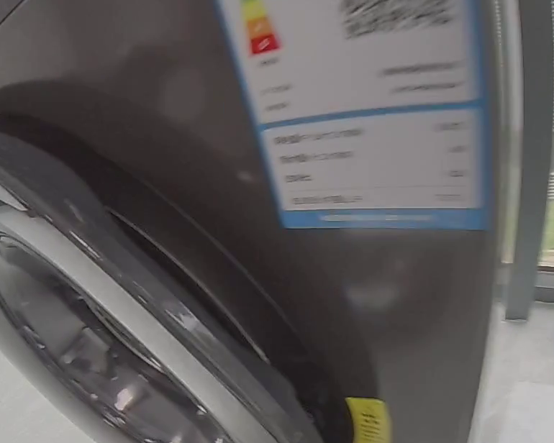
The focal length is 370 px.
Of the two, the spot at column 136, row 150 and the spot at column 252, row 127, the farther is the spot at column 136, row 150.
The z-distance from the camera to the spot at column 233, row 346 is 13.4cm.
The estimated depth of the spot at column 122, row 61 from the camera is 12.3cm.
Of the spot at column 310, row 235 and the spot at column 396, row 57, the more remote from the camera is the spot at column 310, row 235.
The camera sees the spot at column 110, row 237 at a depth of 12.9cm.
